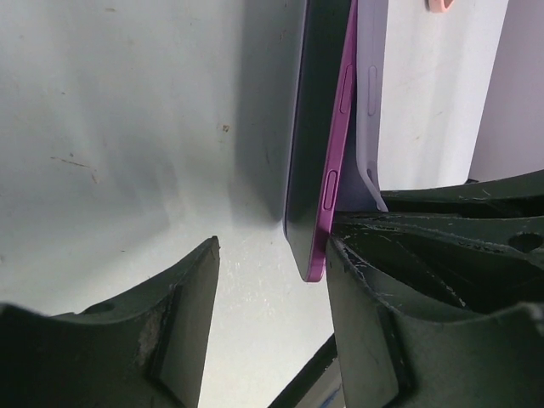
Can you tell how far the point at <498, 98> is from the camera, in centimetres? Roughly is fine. 58 centimetres
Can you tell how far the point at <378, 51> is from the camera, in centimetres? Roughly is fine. 12 centimetres
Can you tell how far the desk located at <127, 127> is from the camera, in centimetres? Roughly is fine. 13 centimetres
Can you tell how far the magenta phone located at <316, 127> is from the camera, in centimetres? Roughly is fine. 15 centimetres
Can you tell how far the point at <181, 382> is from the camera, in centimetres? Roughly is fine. 9 centimetres
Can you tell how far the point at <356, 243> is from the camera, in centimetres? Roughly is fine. 16 centimetres
